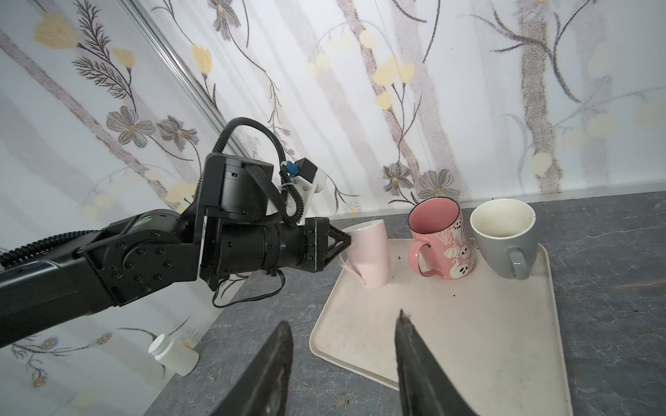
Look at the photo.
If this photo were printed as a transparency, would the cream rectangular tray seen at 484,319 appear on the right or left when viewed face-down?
left
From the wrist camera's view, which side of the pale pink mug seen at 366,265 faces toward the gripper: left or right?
left
